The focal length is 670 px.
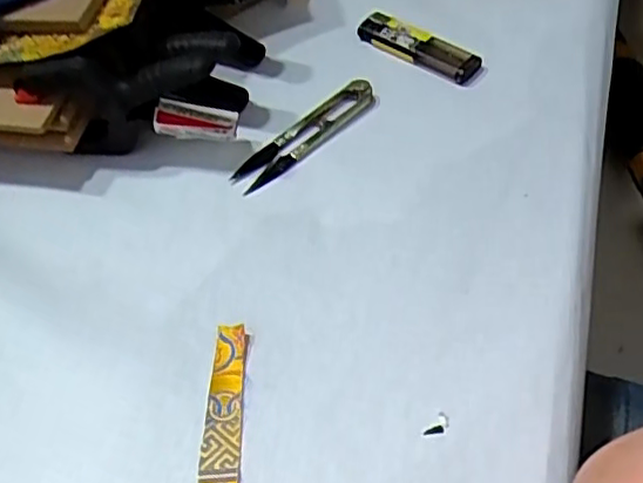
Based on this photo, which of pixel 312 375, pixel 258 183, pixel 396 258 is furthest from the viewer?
pixel 258 183

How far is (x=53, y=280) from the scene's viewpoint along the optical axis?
339 millimetres

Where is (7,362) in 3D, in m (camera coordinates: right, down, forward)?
(-0.146, 0.056, 0.310)

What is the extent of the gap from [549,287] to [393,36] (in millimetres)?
196

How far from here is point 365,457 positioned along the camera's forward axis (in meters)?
0.278

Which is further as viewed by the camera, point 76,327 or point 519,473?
point 76,327

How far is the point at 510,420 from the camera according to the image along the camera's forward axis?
0.284m

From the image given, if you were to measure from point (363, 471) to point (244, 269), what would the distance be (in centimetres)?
11.9

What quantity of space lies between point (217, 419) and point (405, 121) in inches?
8.45

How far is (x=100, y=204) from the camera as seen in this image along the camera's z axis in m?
0.371

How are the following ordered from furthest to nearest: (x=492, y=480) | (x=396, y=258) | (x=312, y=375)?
(x=396, y=258) → (x=312, y=375) → (x=492, y=480)

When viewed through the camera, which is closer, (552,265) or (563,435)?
(563,435)

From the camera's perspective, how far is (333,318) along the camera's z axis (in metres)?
0.320

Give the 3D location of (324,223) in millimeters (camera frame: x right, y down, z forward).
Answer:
(2, -10, 350)

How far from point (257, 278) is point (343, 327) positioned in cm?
5.2

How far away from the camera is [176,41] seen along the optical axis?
37.3 cm

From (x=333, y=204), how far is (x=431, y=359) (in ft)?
0.322

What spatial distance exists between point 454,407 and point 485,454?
23 millimetres

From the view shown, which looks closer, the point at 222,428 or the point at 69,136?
the point at 222,428

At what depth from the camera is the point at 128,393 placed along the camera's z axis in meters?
0.297

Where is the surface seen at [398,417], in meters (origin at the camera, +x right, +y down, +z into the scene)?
(0.033, 0.076, 0.285)

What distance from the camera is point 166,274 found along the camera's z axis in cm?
34.1

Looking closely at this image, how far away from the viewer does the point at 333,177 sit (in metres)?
0.364
